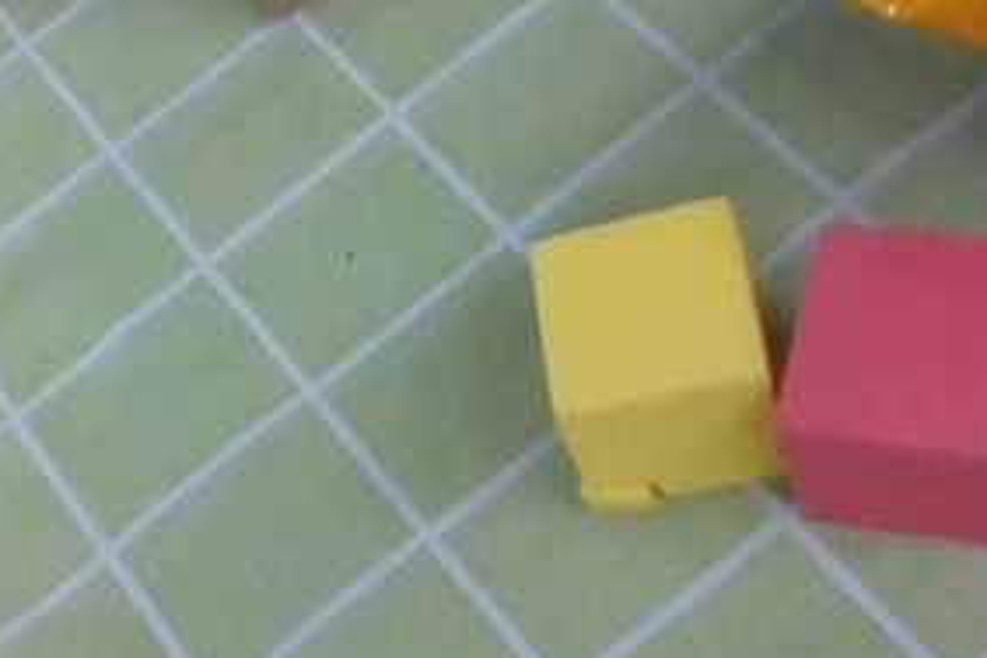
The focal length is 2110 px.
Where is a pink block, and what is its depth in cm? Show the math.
Pixel: (915, 393)
Edges: (896, 529), (934, 231)
Size in the image = √((934 - 896)² + (529 - 231)²) = 300 px
Actual size ≈ 4.9 cm
Depth = focal length × actual size / size in the image = 2110 × 4.9 / 300 = 34.5 cm
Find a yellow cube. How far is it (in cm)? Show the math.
Pixel: (649, 313)
Edges: (625, 222), (687, 491)
Size in the image = √((687 - 625)² + (491 - 222)²) = 276 px
Actual size ≈ 4.8 cm
Depth = focal length × actual size / size in the image = 2110 × 4.8 / 276 = 36.7 cm
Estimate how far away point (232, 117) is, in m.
0.439
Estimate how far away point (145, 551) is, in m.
0.391
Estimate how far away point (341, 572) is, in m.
0.377
